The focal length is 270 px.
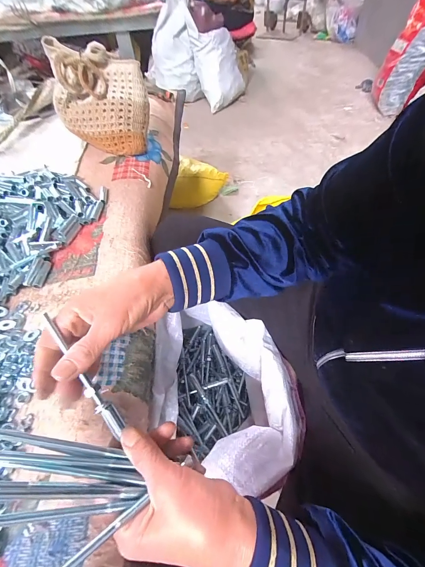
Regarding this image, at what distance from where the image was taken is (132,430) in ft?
0.761

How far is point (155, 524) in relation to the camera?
7.56 inches

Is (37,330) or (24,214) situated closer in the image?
(37,330)

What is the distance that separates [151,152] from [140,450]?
0.577 m

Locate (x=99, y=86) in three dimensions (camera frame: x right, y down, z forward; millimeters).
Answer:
(-219, -380, 522)

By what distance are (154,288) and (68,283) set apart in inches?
8.05

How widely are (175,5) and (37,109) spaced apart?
5.599ft

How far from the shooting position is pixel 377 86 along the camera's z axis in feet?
5.743

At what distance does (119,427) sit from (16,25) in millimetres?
2536

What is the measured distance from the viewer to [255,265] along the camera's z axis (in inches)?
11.55

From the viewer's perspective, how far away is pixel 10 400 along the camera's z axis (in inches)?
11.71

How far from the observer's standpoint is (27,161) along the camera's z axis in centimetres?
58.8

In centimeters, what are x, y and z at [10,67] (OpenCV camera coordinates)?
(-147.0, -157.2, 196.6)

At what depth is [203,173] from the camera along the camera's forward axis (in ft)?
3.931

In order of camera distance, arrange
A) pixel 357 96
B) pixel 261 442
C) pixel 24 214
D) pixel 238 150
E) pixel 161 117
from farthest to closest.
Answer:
pixel 357 96 → pixel 238 150 → pixel 161 117 → pixel 24 214 → pixel 261 442

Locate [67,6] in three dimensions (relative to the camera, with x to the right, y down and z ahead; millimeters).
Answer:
(-930, -1782, 1740)

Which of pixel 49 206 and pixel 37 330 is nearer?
pixel 37 330

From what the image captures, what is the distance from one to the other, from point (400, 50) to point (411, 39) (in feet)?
0.218

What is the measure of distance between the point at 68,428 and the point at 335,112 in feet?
7.542

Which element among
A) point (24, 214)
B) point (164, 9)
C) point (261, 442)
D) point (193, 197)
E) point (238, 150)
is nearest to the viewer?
point (261, 442)

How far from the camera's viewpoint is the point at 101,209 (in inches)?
18.52

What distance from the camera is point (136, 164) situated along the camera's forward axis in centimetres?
55.4
